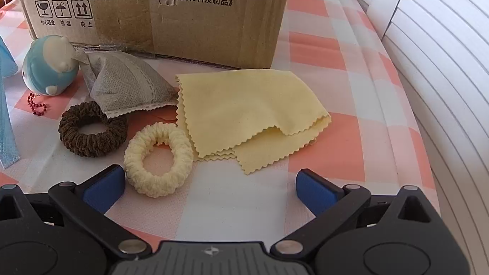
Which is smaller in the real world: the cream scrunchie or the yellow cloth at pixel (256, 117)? The cream scrunchie.
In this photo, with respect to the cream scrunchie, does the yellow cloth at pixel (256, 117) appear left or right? Right.
